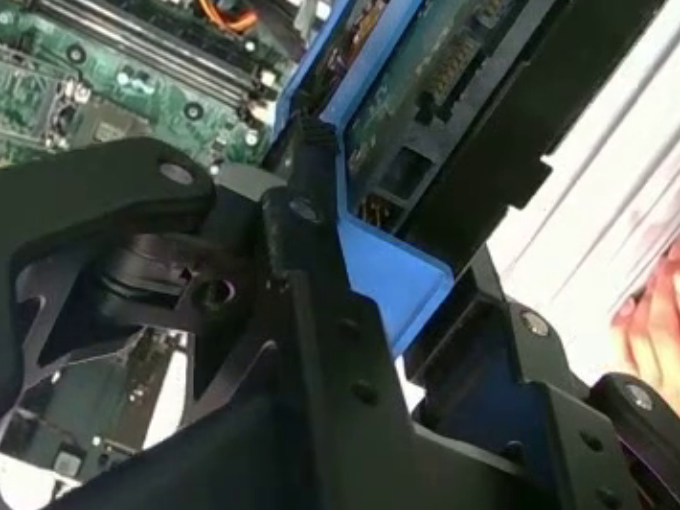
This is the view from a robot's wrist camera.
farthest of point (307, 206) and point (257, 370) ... point (307, 206)
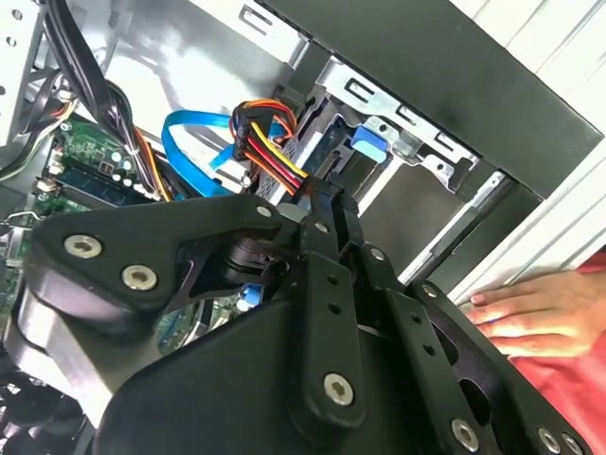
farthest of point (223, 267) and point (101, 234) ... point (223, 267)
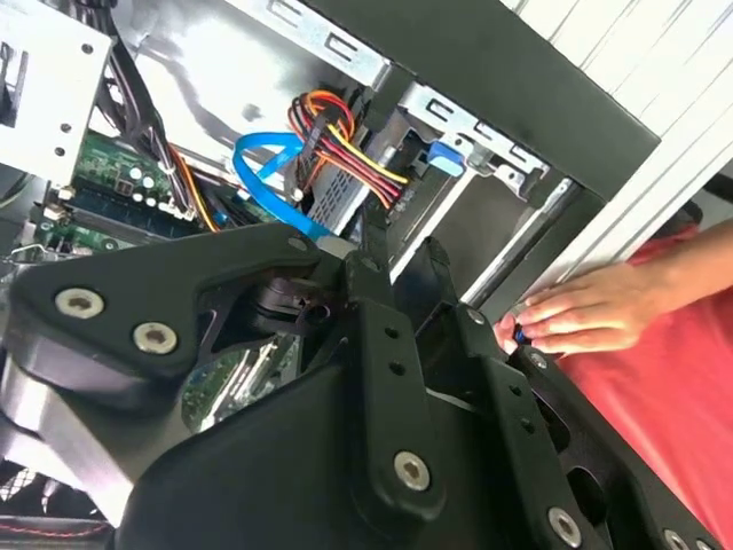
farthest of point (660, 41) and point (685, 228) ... point (685, 228)
